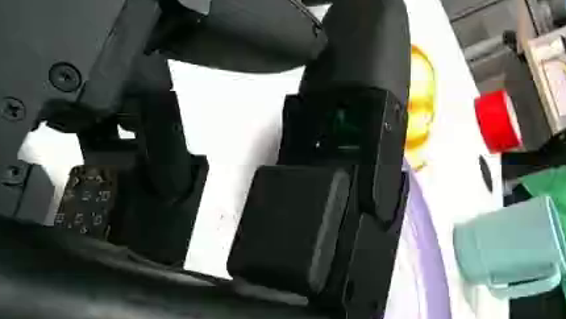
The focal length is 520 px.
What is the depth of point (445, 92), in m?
0.670
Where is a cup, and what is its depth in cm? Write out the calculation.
Location: (511, 249)
Edge pixels: (498, 211), (527, 296)
Apparent size = √((527 - 498)² + (296 - 211)²) = 90 px
Physical size ≈ 8.6 cm
Depth = focal length · physical size / apparent size = 520 · 8.6 / 90 = 49.7 cm
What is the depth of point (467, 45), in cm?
209.8
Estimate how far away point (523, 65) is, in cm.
196.4
